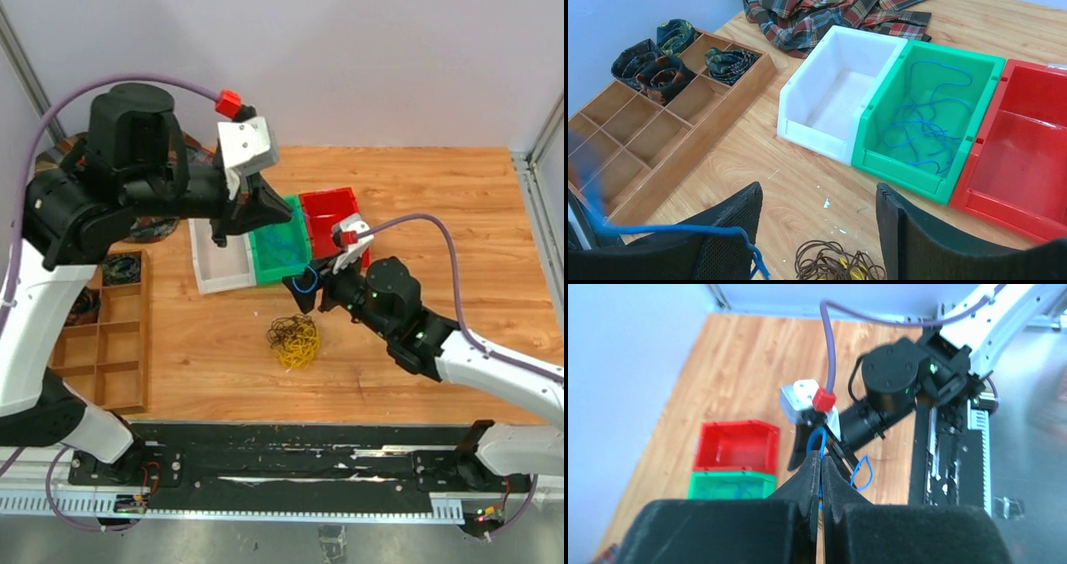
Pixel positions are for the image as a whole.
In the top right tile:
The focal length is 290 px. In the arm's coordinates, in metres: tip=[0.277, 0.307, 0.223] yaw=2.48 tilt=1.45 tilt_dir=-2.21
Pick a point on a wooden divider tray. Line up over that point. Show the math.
Wooden divider tray: pixel (650, 138)
Going straight down, the gripper lands at: (859, 265)
Gap right in the image ≈ -0.326 m
Gap up in the image ≈ 0.207 m
Image right, in the arm's axes = (cos(yaw), sin(yaw)) = (cos(2.48), sin(2.48)) = (-0.789, 0.614)
Image up, in the arm's axes = (-sin(yaw), cos(yaw)) = (-0.614, -0.789)
Move = gap right × image right + gap up × image up = -0.326 × (-0.789, 0.614) + 0.207 × (-0.614, -0.789) = (0.130, -0.363) m
Target = tip + move = (0.277, 0.307) + (0.130, -0.363) = (0.407, -0.056) m
Length of the move = √(0.130² + (-0.363)²) = 0.386 m
Lined up to begin with (within 0.02 m)? 0.386 ≥ 0.02, so no
